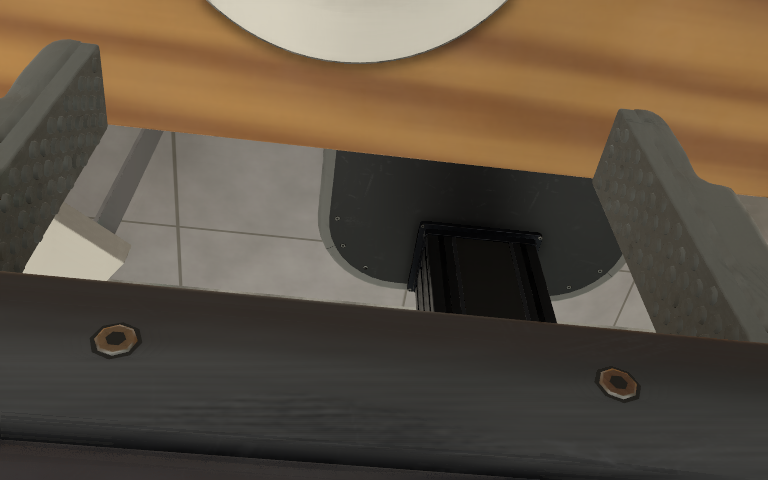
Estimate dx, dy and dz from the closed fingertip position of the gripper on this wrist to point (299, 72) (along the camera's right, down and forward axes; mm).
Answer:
(-41, -63, 231)

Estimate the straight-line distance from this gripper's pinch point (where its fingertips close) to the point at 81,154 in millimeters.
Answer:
59

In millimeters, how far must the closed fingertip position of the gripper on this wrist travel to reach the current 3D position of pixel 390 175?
848

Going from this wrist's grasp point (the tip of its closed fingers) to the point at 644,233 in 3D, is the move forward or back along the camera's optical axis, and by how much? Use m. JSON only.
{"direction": "back", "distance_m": 0.022}

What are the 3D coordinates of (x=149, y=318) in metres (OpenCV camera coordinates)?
(-0.024, 0.008, 0.073)

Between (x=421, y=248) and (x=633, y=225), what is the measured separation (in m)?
0.920

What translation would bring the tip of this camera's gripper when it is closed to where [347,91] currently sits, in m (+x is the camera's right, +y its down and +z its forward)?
(-0.015, -0.054, 0.238)

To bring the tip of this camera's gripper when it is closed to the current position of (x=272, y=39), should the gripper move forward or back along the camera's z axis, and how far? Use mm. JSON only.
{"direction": "forward", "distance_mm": 211}

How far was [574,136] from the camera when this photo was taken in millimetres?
417

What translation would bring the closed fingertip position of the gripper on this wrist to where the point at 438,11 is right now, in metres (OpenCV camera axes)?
(0.032, -0.087, 0.203)

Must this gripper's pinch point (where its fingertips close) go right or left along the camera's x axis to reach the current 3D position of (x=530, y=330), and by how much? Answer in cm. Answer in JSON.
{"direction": "right", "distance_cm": 2.1}

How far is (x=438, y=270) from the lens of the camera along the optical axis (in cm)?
98.5

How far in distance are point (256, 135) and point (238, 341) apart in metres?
0.355

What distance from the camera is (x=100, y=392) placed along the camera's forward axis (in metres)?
0.065

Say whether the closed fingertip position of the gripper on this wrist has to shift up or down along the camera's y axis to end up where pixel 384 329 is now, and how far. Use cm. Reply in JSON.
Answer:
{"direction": "down", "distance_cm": 3.7}

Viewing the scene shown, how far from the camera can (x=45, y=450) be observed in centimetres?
6.0

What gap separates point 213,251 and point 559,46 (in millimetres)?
1113

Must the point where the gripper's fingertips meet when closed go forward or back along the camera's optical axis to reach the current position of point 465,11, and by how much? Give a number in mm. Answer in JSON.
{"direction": "forward", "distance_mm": 203}

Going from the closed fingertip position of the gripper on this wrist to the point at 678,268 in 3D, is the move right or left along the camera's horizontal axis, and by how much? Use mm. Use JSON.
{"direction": "right", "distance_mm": 56}

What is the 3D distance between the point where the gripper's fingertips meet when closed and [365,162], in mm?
836
